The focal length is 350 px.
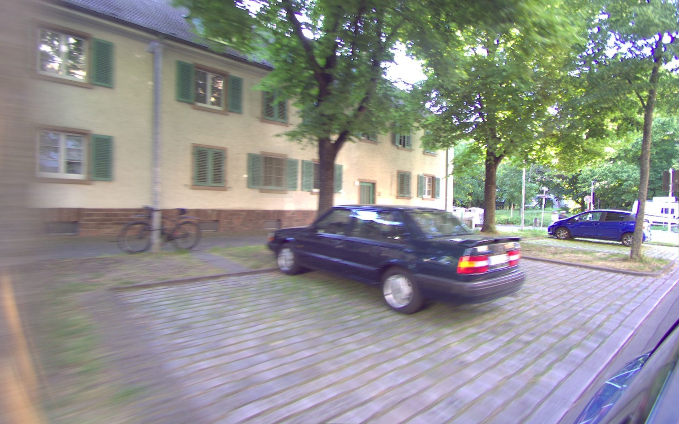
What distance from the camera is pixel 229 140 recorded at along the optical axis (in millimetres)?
13462

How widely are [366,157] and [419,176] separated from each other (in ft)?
15.4

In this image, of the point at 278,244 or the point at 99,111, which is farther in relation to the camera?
the point at 99,111

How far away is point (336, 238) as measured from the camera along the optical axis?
226 inches

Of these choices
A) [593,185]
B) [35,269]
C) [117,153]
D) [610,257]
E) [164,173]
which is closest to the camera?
[35,269]

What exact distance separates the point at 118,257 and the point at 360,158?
1283 cm

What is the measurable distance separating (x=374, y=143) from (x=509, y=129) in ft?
25.1

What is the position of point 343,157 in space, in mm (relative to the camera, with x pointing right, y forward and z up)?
(447, 17357, 2397)

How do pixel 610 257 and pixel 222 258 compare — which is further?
pixel 610 257

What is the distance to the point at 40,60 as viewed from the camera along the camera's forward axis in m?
1.37

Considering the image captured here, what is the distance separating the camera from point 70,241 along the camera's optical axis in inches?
362

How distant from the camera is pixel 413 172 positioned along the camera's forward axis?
21037 mm

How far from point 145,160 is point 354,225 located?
29.7 ft

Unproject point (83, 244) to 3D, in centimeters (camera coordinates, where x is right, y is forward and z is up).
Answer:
(-626, 873, -88)

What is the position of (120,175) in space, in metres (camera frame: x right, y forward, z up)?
(-6.80, 11.12, 0.99)

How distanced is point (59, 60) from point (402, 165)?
19.7 meters

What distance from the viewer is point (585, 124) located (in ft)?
33.6

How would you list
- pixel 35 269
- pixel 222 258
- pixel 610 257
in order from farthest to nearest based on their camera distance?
1. pixel 610 257
2. pixel 222 258
3. pixel 35 269

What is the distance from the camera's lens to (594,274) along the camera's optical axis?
7915mm

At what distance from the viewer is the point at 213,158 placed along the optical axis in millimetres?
13050

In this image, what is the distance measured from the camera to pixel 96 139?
1061cm

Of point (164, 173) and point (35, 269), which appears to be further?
point (164, 173)

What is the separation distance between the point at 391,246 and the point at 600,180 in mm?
50712
